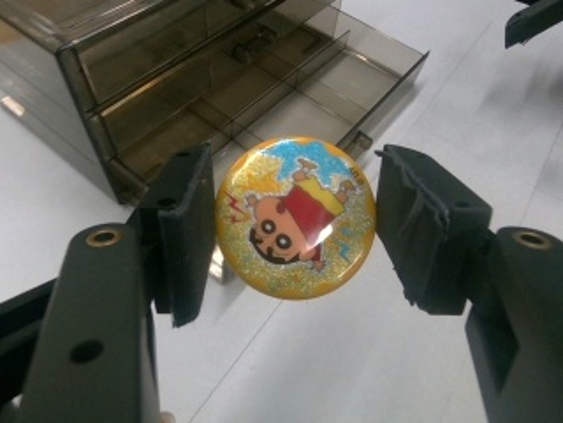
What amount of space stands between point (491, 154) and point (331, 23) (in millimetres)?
163

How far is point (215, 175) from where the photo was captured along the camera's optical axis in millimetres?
241

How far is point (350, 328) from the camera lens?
0.652 feet

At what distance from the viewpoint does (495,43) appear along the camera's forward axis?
36.6 centimetres

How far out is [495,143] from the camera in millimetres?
289

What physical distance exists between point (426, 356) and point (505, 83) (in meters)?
0.258

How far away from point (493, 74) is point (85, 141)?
1.088 feet

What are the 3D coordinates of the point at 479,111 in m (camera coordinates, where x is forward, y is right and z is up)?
(0.308, 0.158, 0.079)

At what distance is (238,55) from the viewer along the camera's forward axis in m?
0.231

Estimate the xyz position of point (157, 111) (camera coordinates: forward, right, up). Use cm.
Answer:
(20.1, -6.6, 5.3)

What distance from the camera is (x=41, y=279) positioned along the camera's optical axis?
195mm

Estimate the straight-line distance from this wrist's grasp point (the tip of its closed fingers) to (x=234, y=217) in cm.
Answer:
2.0

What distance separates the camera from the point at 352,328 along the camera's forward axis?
0.199 meters

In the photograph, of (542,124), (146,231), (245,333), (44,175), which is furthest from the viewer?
(542,124)

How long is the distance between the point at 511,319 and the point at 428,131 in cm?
24.8

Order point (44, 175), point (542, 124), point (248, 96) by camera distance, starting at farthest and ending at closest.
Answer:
point (542, 124) > point (248, 96) > point (44, 175)

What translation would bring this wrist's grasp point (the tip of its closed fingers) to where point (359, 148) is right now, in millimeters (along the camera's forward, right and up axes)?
(142, 49, 36)

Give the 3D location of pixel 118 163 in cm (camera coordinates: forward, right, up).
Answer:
(19.6, -8.5, 2.5)

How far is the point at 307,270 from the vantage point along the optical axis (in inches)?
3.65

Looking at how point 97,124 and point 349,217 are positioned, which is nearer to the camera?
point 349,217

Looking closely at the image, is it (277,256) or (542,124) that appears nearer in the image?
(277,256)

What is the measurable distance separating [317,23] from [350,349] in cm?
26.4

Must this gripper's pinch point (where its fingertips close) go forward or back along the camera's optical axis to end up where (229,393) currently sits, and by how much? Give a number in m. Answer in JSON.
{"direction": "forward", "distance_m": 0.068}

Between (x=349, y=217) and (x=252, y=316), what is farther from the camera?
(x=252, y=316)

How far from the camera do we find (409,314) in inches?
8.15

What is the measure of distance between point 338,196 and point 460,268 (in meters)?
0.031

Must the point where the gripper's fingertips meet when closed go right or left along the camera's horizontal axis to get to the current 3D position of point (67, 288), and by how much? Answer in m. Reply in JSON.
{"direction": "left", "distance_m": 0.036}
